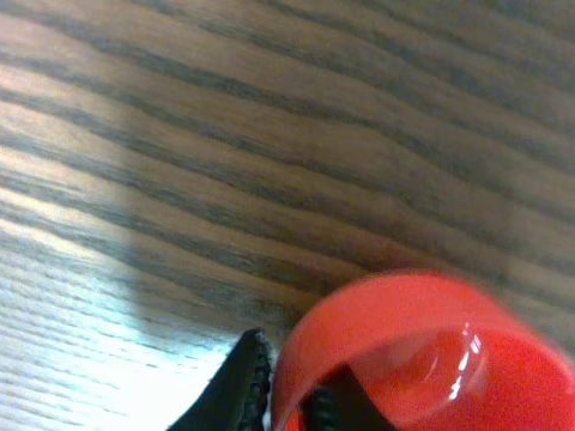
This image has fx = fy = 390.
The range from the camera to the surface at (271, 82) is 93 millimetres.
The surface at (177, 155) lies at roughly 96 millimetres from the camera.
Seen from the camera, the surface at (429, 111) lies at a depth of 96 millimetres.
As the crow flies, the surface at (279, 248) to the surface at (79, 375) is 67 millimetres.
